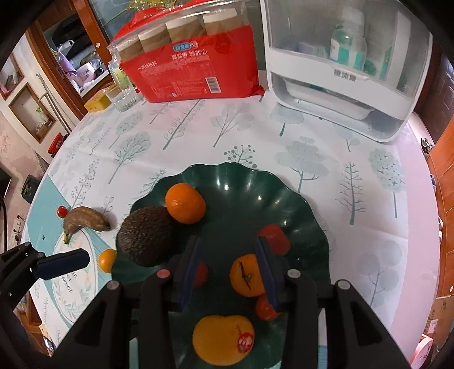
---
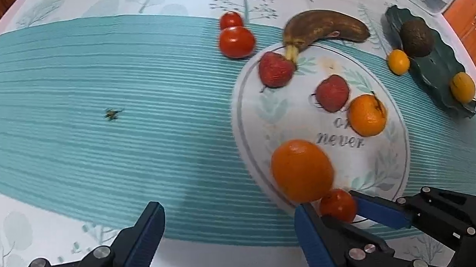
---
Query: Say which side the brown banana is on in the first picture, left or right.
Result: left
